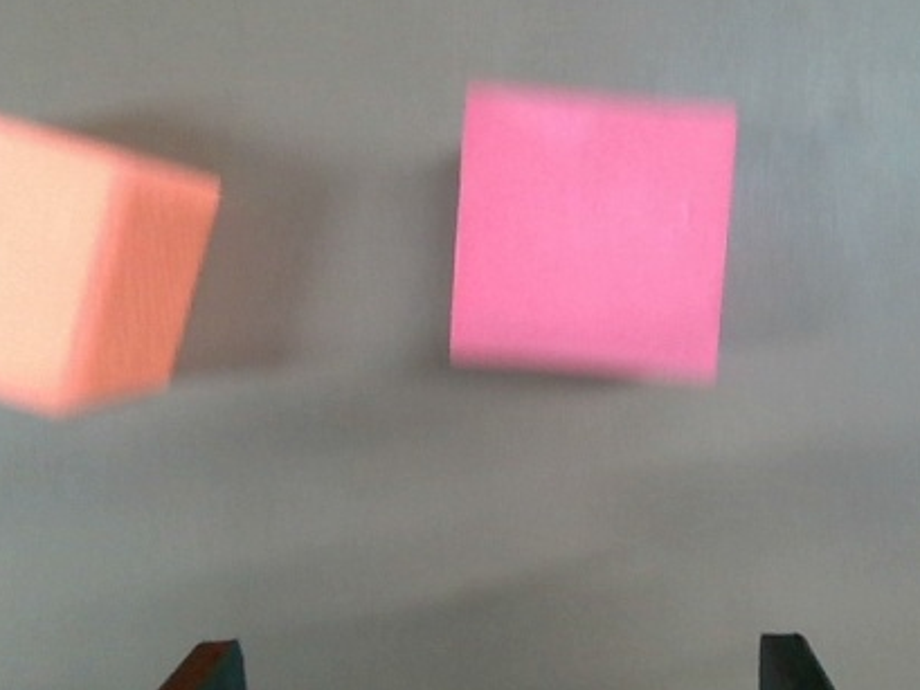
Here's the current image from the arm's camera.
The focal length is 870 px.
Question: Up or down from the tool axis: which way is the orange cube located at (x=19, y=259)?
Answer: Move up.

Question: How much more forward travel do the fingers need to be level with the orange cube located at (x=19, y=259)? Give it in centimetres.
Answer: Estimated 3.9 cm.

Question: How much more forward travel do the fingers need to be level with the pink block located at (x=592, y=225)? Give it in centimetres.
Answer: Estimated 3.7 cm.

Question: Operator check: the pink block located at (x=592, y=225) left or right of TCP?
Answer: Easy: right.

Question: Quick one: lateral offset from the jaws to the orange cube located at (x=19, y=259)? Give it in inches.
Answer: 4.3 in left.

